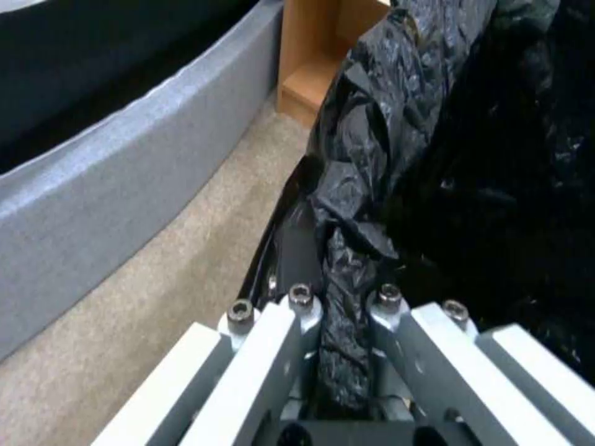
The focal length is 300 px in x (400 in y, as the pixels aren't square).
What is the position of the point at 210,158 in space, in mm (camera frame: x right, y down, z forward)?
(-175, -99, 618)

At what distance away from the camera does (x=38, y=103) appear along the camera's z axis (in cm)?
34.9

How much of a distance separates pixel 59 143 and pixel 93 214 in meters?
0.083

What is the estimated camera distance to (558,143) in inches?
6.72

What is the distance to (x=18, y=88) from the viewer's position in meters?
0.328

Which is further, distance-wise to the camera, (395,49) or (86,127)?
(86,127)

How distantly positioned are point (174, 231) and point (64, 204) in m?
0.201

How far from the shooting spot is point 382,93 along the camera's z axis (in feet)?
0.454

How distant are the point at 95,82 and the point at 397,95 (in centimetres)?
41.1

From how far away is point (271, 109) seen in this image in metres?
0.808

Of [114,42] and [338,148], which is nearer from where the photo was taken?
[338,148]

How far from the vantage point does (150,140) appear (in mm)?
457

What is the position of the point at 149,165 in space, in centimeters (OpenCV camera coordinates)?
(-23.2, -6.9, 47.7)

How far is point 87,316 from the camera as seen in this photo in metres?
0.475

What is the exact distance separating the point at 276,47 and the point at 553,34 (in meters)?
0.660

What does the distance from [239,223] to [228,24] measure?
0.937ft

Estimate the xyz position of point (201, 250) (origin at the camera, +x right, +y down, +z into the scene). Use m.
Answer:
(-0.177, 0.038, 0.564)

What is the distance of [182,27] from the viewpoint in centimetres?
47.6

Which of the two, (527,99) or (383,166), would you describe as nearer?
(383,166)

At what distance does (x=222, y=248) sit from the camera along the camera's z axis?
57.4 centimetres

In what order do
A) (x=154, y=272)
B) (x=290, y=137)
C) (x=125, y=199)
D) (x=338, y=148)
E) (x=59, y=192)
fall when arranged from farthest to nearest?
1. (x=290, y=137)
2. (x=154, y=272)
3. (x=125, y=199)
4. (x=59, y=192)
5. (x=338, y=148)

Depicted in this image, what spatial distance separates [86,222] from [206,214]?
0.217 meters

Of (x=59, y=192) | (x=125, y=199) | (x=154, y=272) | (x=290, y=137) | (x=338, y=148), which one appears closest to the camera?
(x=338, y=148)
